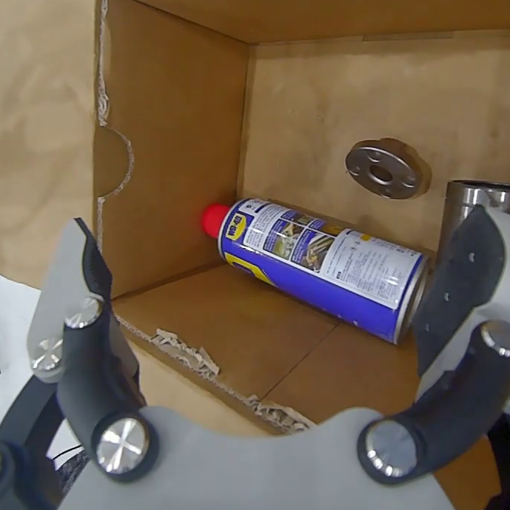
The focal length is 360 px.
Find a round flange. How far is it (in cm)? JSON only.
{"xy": [388, 168], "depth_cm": 25.3}
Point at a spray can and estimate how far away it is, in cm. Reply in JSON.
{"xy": [323, 267], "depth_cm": 24.9}
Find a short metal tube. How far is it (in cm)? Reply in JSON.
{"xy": [494, 195], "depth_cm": 20.1}
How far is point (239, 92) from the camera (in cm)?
34.2
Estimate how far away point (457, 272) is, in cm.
8.9
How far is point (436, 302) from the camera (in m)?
0.093
